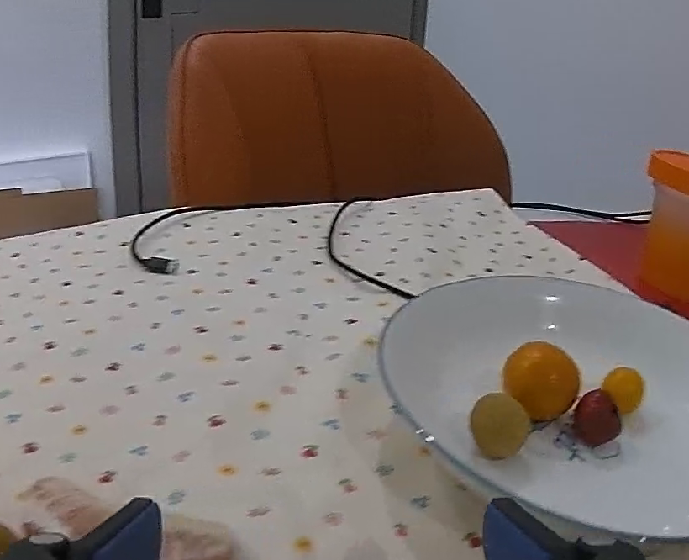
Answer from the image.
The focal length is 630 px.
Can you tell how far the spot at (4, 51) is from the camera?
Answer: 139.0 cm.
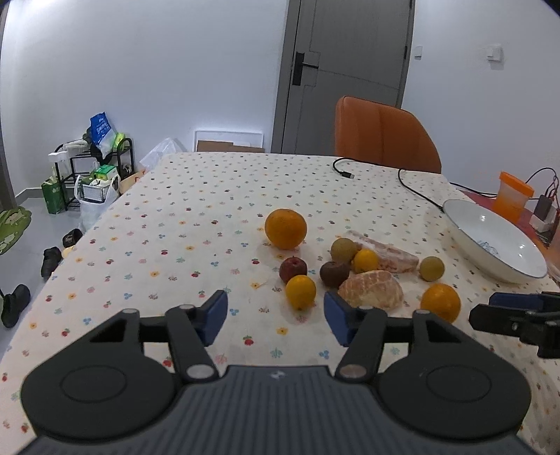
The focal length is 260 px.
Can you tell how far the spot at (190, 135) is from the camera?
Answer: 161.2 cm.
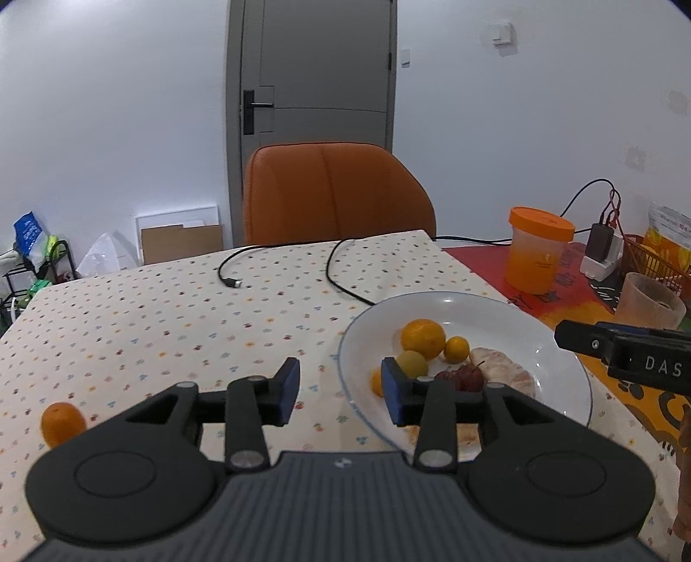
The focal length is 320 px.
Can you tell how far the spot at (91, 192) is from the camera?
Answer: 125.2 cm.
